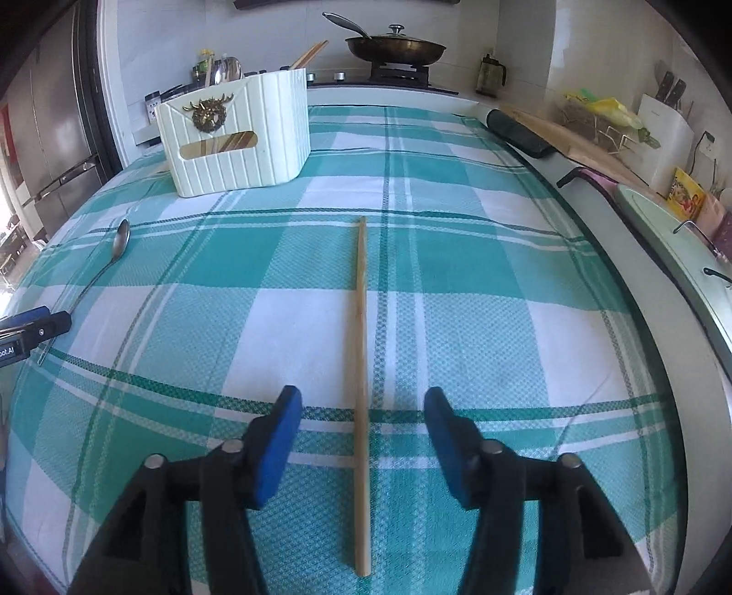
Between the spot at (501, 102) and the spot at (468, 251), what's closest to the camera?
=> The spot at (468, 251).
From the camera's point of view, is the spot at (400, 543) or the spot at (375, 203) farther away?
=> The spot at (375, 203).
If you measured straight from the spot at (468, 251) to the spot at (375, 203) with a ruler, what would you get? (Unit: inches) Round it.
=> About 4 in.
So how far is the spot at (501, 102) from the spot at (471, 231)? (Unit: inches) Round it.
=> About 36 in.
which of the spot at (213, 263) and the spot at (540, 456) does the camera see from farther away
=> The spot at (213, 263).
